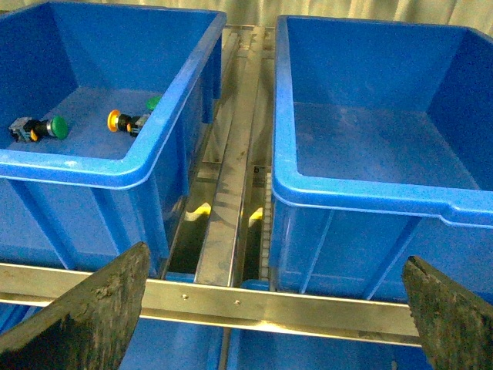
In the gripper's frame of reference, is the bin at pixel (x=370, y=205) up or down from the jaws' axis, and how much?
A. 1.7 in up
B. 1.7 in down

B.

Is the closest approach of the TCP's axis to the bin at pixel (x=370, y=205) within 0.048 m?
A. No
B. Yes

A.

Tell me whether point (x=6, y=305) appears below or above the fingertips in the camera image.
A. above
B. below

B.

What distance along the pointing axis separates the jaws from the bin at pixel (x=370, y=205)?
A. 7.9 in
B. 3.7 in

B.

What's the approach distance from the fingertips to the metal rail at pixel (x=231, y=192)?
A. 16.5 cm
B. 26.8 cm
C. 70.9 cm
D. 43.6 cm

B.

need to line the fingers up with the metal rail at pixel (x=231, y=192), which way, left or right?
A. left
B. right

A.

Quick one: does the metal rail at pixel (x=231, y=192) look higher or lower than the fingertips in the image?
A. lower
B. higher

B.

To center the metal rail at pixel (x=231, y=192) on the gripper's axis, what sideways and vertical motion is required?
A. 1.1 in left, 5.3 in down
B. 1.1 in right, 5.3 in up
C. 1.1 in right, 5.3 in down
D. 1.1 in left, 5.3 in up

A.

